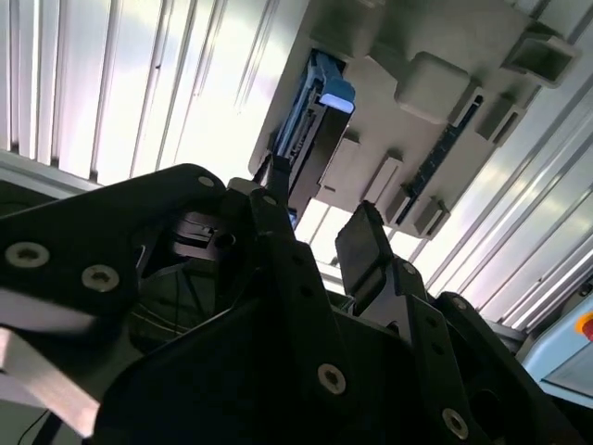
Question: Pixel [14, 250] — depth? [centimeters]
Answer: About 6.2 cm from the camera.

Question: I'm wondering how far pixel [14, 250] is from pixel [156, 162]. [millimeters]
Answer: I get 332 mm.

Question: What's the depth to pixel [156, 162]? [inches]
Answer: I'd say 14.7 in.

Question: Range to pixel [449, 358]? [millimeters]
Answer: About 82 mm.

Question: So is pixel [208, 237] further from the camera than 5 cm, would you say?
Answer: Yes.

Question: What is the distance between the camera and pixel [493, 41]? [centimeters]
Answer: Estimated at 29.8 cm.

